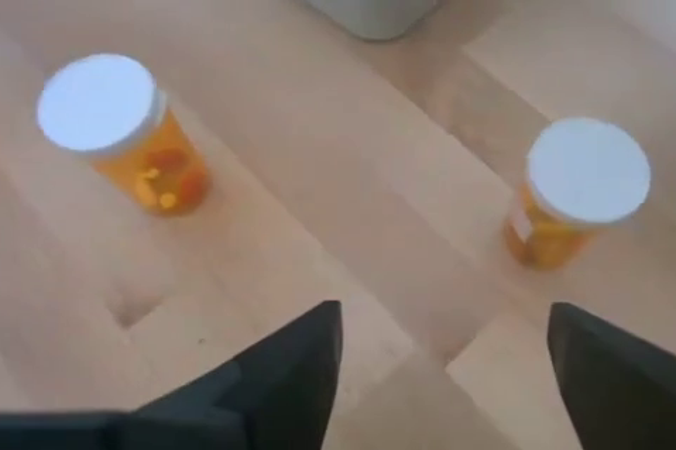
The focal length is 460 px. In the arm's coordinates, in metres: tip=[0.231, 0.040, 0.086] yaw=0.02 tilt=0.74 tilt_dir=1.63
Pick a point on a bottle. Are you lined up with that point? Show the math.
Bottle: pixel (105, 114)
Going straight down, the gripper lands at: (431, 381)
Error right in the picture ≈ -0.133 m
Error up in the picture ≈ 0.097 m
Picture right, in the arm's axes = (cos(yaw), sin(yaw)) = (cos(0.02), sin(0.02)) = (1.000, 0.020)
Picture up, in the arm's axes = (-sin(yaw), cos(yaw)) = (-0.020, 1.000)
Move = error right × picture right + error up × picture up = -0.133 × (1.000, 0.020) + 0.097 × (-0.020, 1.000) = (-0.135, 0.094) m
Goal = tip + move = (0.231, 0.040) + (-0.135, 0.094) = (0.096, 0.134) m
Length of the move = √((-0.135)² + 0.094²) = 0.165 m
Lined up (within 0.02 m)? 0.165 ≥ 0.02, so no
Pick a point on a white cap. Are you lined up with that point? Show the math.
White cap: pixel (589, 167)
Going straight down, the gripper lands at: (431, 381)
Error right in the picture ≈ 0.059 m
Error up in the picture ≈ 0.074 m
Picture right, in the arm's axes = (cos(yaw), sin(yaw)) = (cos(0.02), sin(0.02)) = (1.000, 0.020)
Picture up, in the arm's axes = (-sin(yaw), cos(yaw)) = (-0.020, 1.000)
Move = error right × picture right + error up × picture up = 0.059 × (1.000, 0.020) + 0.074 × (-0.020, 1.000) = (0.058, 0.075) m
Goal = tip + move = (0.231, 0.040) + (0.058, 0.075) = (0.289, 0.115) m
Length of the move = √(0.058² + 0.075²) = 0.095 m
Lined up (within 0.02 m)? 0.095 ≥ 0.02, so no
